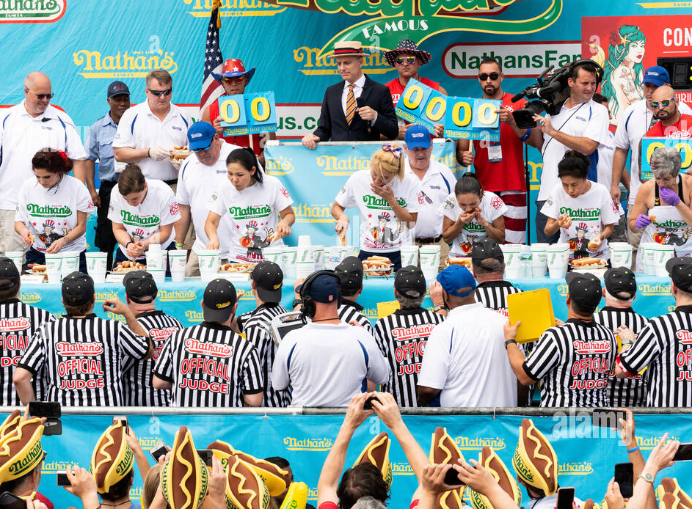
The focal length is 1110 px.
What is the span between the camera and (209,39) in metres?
11.1

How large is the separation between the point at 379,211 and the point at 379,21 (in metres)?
3.09

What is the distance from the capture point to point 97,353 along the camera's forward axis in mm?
6302

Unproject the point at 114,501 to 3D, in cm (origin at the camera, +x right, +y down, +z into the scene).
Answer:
(-98, 104, 471)

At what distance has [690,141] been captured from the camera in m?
8.34

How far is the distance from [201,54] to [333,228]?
337 centimetres

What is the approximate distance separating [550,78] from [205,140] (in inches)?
126

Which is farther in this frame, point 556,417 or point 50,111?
point 50,111

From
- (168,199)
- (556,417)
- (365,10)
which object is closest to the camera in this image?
(556,417)

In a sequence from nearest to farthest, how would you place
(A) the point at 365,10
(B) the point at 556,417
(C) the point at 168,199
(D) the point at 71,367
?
(B) the point at 556,417 < (D) the point at 71,367 < (C) the point at 168,199 < (A) the point at 365,10

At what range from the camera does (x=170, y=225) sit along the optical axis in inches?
345

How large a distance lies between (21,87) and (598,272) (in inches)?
270

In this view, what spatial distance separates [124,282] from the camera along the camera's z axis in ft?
22.5

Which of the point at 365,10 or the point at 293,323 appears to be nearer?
the point at 293,323

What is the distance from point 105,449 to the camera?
4.72 m

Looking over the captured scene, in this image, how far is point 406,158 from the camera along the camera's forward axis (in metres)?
9.00

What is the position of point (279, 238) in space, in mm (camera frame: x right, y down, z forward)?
(-499, -119, 8449)

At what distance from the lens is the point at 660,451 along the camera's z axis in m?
3.93

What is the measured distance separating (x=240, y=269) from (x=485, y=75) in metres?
3.08

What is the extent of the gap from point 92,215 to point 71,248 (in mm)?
1901

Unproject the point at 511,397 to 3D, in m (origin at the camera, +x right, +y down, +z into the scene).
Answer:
(0.92, 0.80, 6.15)

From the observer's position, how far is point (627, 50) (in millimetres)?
11246

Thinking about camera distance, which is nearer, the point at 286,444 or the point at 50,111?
the point at 286,444
